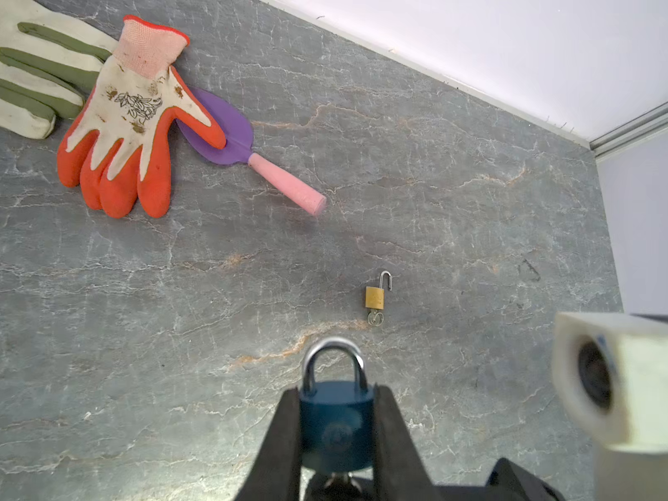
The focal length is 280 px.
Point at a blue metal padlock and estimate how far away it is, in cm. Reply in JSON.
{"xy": [335, 402], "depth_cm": 8.2}
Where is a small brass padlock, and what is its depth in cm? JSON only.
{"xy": [373, 296], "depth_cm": 34.7}
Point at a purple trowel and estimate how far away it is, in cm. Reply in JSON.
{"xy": [237, 152], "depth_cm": 33.9}
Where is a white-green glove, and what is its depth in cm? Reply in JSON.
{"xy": [12, 56], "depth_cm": 27.9}
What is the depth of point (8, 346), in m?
0.24
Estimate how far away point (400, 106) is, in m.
0.45
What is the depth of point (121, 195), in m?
0.28
